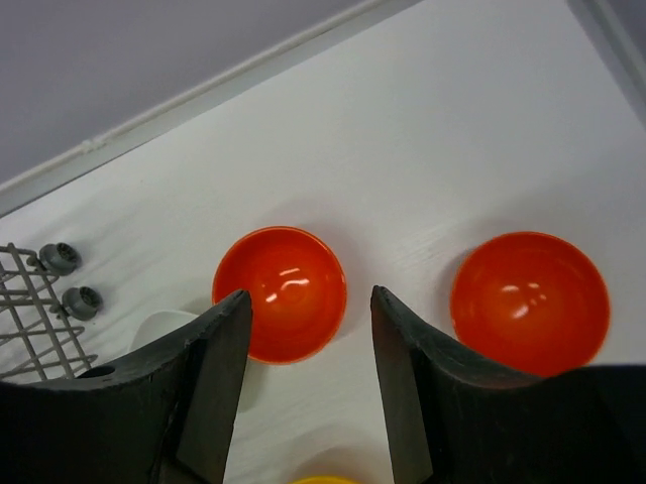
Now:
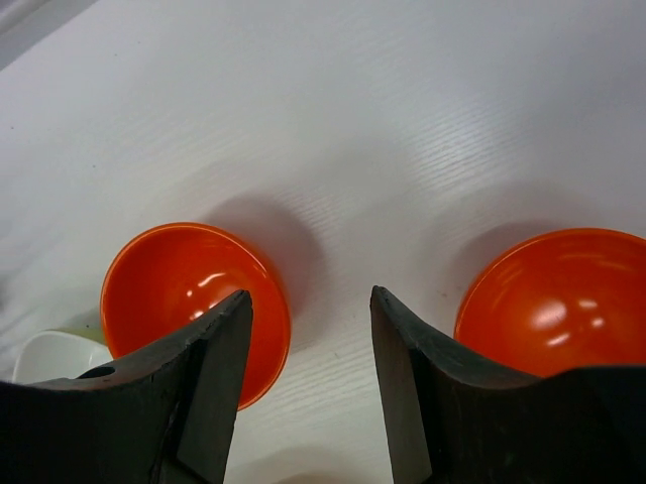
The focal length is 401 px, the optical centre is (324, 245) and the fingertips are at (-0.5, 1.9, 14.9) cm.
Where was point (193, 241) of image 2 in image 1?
[283, 241]
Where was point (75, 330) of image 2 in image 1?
[186, 309]
